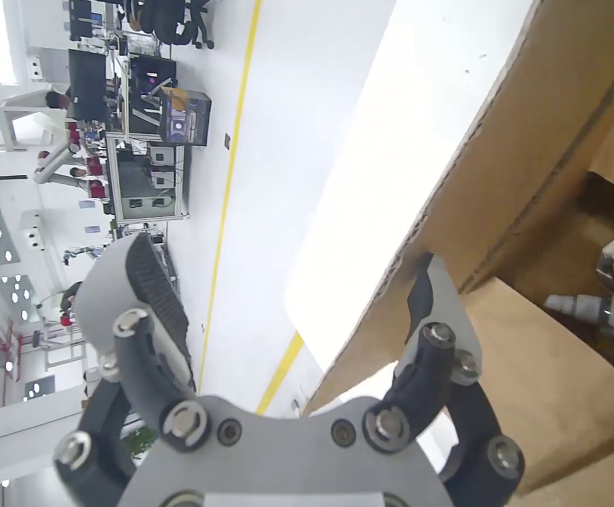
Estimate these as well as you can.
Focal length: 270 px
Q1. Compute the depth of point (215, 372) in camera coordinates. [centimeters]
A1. Point (215, 372) appears at a camera distance of 360.0cm.

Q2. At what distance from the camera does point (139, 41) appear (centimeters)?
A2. From where the picture was taken, point (139, 41) is about 328.1cm away.

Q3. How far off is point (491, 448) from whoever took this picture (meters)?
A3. Point (491, 448) has a depth from the camera of 0.067m.

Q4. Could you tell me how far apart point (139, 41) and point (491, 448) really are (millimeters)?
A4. The actual distance between point (139, 41) and point (491, 448) is close to 4963mm.

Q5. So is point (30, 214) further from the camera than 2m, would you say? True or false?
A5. True.

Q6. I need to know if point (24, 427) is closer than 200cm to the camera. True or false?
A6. False.

